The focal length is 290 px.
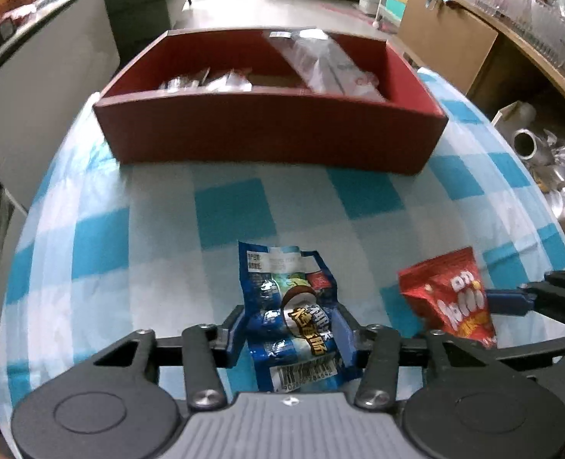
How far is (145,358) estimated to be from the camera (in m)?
0.073

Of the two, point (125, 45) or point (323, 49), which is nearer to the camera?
point (323, 49)

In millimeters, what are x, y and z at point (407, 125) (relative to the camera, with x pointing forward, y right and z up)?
(190, 92, 79)

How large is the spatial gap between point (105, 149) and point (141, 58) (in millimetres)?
102

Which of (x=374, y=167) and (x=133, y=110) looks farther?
(x=374, y=167)

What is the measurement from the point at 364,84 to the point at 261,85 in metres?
0.125

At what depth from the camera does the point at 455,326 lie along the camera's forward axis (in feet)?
0.449

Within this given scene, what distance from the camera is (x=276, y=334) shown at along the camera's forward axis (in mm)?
131

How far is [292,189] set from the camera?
0.220 meters

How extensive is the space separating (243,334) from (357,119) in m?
0.161

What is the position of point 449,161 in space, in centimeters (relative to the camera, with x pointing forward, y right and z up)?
(25.8, 17.3, 7.4)

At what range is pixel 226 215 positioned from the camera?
0.207 m

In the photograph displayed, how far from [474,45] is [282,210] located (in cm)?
66.0

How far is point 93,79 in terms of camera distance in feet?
1.677

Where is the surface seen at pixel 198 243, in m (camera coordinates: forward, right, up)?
(0.194, -0.059, -0.010)

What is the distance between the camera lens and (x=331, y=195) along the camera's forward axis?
21.8 cm

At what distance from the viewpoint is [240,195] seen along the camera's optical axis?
0.217m

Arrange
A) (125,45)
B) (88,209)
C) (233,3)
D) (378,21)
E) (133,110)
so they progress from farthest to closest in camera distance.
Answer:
1. (233,3)
2. (378,21)
3. (125,45)
4. (88,209)
5. (133,110)

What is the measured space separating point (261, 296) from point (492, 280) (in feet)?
0.639

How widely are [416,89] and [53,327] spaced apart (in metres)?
0.364

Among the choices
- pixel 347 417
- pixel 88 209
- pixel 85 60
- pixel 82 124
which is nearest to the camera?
pixel 347 417

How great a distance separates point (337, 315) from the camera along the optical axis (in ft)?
0.420
